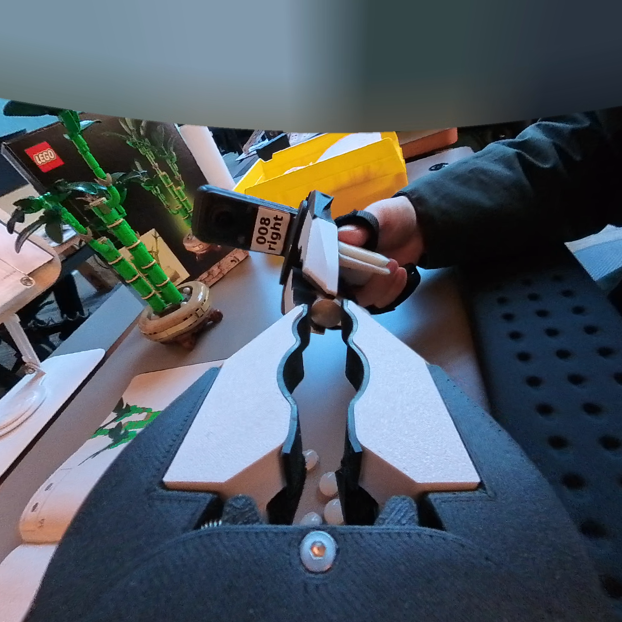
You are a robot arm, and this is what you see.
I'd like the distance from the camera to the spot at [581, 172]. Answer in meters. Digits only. 0.277
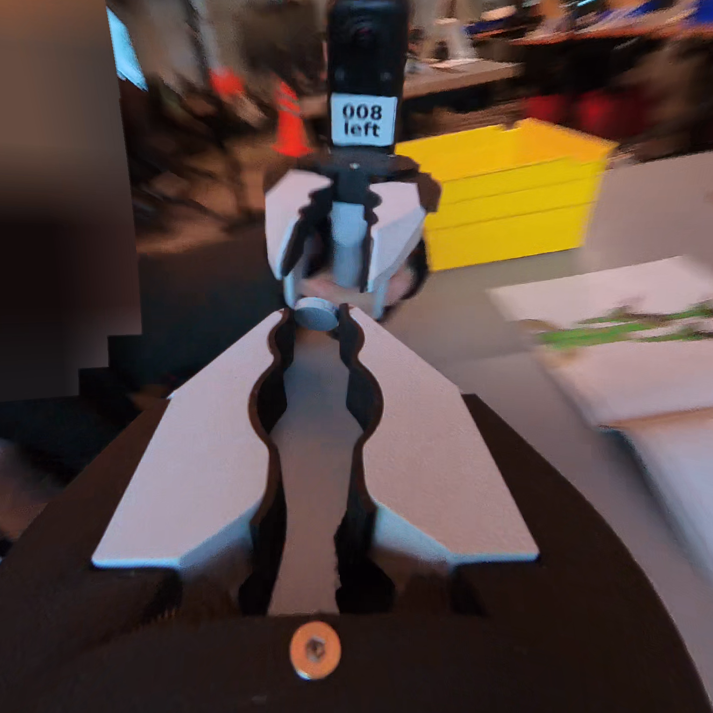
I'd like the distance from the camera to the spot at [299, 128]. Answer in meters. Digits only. 4.435
